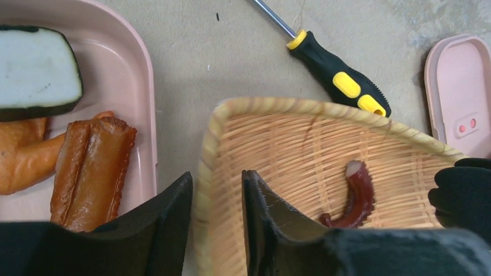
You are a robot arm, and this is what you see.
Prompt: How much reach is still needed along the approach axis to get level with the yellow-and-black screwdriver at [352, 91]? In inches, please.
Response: 3.0

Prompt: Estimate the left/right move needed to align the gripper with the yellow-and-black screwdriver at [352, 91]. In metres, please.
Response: 0.098 to the right

